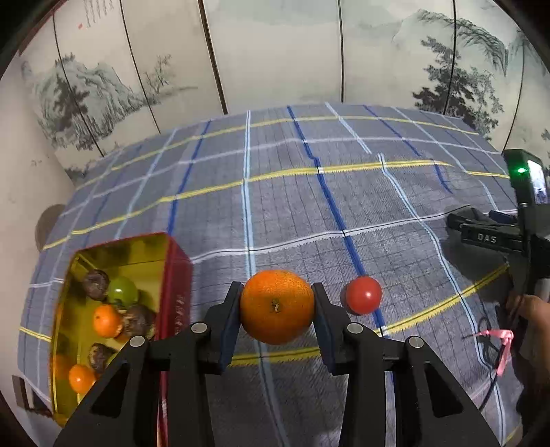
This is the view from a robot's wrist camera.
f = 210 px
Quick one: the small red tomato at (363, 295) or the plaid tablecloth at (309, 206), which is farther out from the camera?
plaid tablecloth
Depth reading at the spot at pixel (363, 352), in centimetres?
5.8
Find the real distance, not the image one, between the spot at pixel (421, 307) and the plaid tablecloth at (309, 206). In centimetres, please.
16.7
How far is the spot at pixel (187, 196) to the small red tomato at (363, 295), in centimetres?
25.7
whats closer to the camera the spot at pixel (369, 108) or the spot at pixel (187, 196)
spot at pixel (187, 196)
